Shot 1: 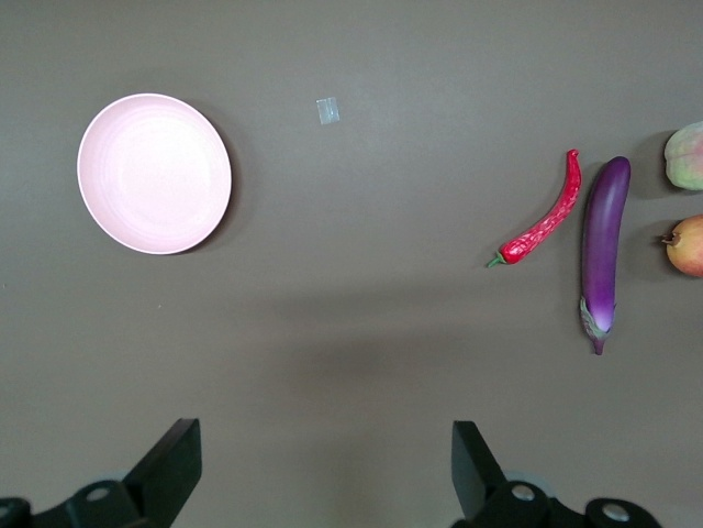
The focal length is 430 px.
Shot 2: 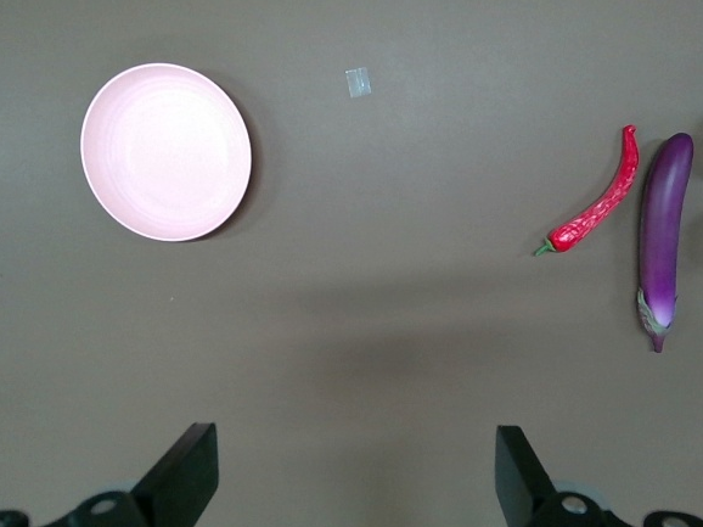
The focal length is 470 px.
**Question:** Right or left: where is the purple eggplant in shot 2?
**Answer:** right

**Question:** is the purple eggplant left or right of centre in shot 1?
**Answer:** right

